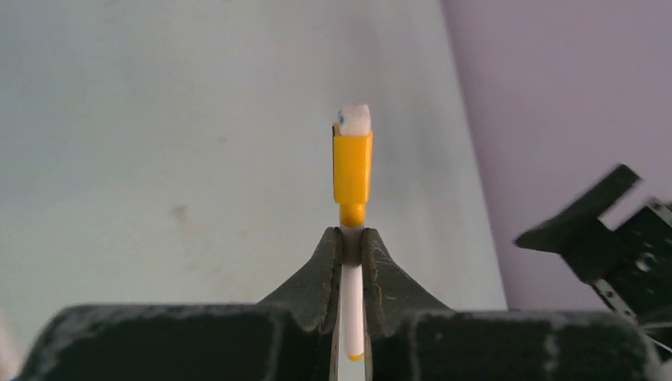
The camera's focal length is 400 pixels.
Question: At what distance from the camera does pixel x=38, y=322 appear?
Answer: Relative to the camera, pixel x=38, y=322 sits at a depth of 22.1 centimetres.

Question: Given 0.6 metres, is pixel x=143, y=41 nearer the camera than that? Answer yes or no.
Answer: Yes.

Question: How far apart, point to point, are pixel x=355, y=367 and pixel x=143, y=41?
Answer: The actual distance between pixel x=355, y=367 and pixel x=143, y=41 is close to 34.1 centimetres.

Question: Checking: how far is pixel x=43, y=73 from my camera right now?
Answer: Along the camera's viewing axis, pixel x=43, y=73 is 24.4 centimetres out.

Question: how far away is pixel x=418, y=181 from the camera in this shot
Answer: From where the picture was taken, pixel x=418, y=181 is about 56.6 centimetres away.

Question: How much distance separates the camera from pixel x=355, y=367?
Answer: The distance between the lens and pixel x=355, y=367 is 39.7 centimetres.

